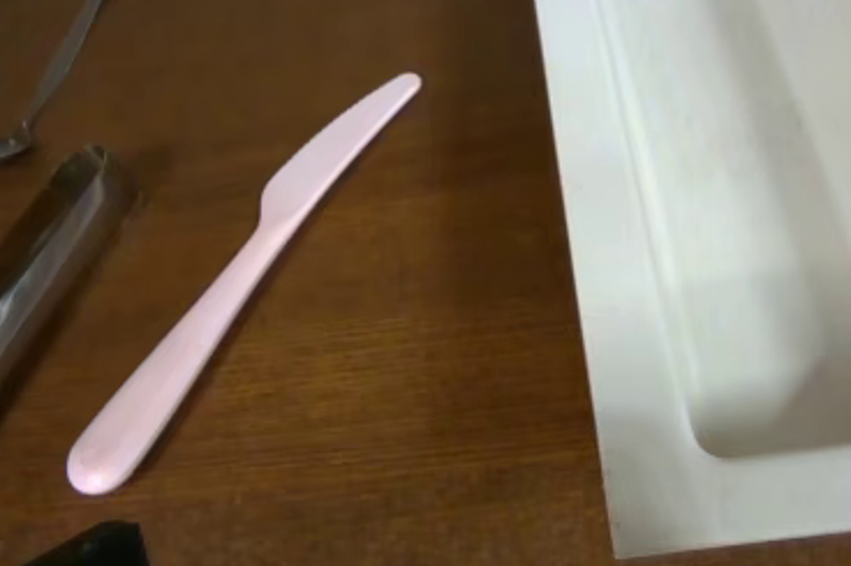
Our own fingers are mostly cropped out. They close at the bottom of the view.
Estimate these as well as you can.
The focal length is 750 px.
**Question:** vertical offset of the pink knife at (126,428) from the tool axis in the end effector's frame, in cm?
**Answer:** Down by 5.9 cm

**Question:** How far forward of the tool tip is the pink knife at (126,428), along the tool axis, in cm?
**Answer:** 10.8 cm

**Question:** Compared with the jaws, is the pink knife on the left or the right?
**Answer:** Left

